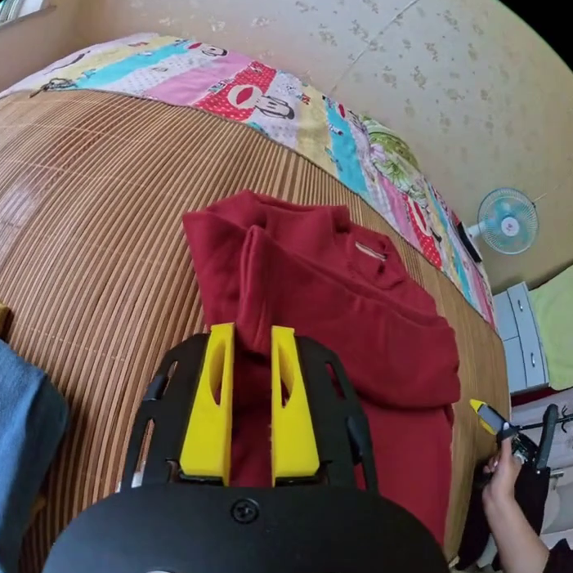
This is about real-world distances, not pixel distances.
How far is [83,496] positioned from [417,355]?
0.46 meters

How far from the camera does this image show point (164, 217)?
227 millimetres

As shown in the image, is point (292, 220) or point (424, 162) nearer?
point (292, 220)

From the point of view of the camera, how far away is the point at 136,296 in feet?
0.58

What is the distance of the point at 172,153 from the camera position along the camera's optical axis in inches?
10.91

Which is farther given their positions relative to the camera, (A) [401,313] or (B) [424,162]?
(B) [424,162]

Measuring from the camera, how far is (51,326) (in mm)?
127

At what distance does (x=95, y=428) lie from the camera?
0.11m

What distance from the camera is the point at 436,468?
276 mm

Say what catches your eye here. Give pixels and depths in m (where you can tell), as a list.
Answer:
- fan (508,221)
- patterned sheet (318,115)
- bamboo mat (81,209): 0.182 m

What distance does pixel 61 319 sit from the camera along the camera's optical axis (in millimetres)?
135

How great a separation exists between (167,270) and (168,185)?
125 millimetres

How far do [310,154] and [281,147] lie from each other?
0.277 feet

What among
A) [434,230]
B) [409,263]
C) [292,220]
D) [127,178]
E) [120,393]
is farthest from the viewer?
[434,230]

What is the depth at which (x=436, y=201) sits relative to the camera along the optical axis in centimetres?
110.2

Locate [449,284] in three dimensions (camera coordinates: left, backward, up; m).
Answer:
(-0.531, -0.661, 0.030)

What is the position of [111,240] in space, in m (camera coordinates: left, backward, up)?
(0.170, -0.187, 0.054)

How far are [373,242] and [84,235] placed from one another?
442 mm
